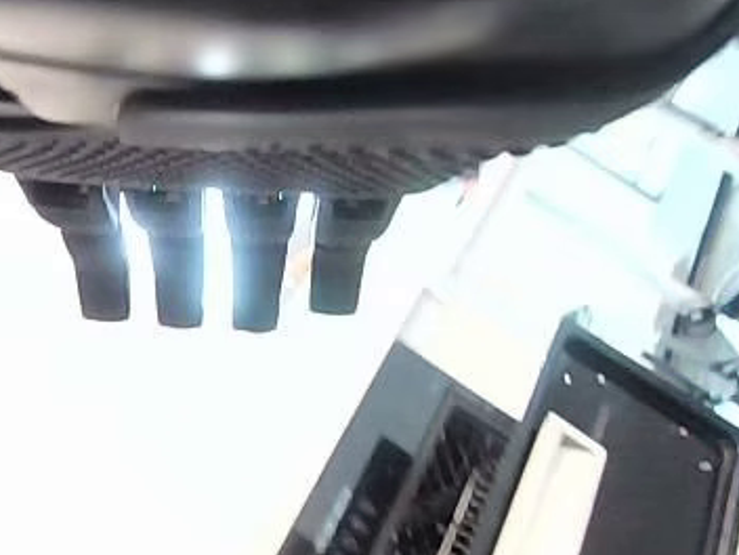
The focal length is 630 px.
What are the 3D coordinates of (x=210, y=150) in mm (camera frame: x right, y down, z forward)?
(-18, -14, 68)

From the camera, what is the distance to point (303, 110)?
0.062 m

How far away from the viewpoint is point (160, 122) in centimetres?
6.1

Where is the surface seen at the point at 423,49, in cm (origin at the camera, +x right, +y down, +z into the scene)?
(0.4, -2.0, 5.7)

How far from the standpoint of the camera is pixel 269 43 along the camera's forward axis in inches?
2.10

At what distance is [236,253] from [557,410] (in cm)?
57.0

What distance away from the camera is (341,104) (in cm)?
6.2

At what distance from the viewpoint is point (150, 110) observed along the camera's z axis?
0.060 meters

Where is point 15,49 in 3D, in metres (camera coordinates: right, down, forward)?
(-0.031, -0.020, 0.050)

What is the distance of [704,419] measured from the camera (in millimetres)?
730

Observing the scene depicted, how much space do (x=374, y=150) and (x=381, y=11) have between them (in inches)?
0.83

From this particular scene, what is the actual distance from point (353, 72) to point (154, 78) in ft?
0.062

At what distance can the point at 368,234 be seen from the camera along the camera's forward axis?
0.128 m

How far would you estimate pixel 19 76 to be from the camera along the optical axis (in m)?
0.054

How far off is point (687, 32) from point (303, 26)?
0.035 m

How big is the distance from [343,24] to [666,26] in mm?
29

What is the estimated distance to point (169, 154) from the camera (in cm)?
7.7
